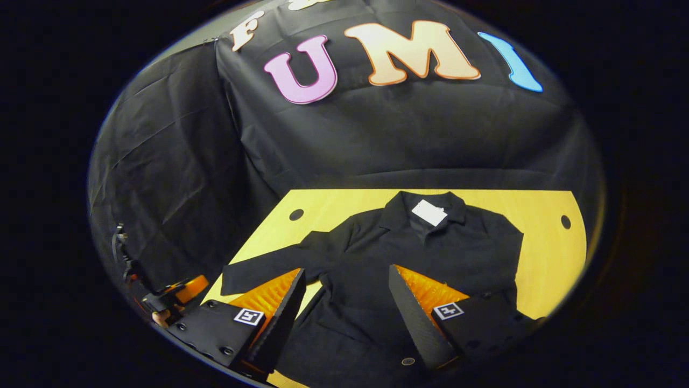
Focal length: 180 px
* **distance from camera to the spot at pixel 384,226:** 39.5 centimeters
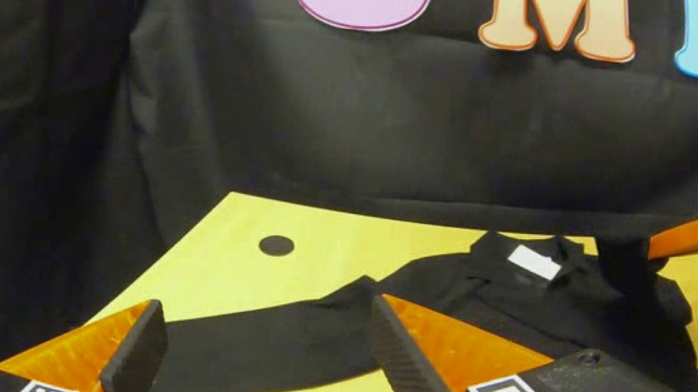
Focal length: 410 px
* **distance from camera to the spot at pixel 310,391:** 35.0 centimeters
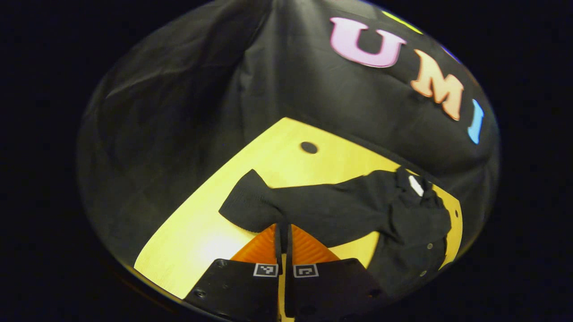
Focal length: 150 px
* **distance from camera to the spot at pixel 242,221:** 18.7 centimeters
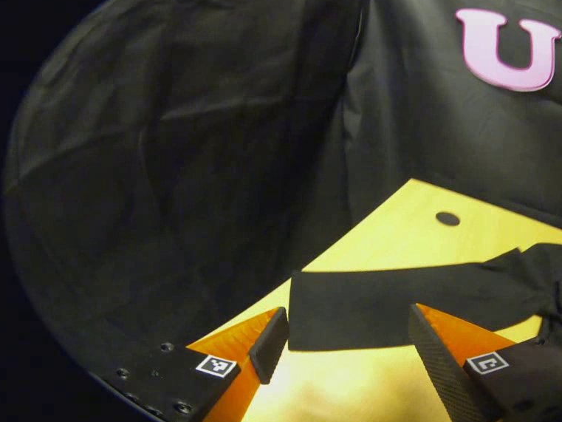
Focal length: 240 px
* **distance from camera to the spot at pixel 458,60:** 37.4 centimeters
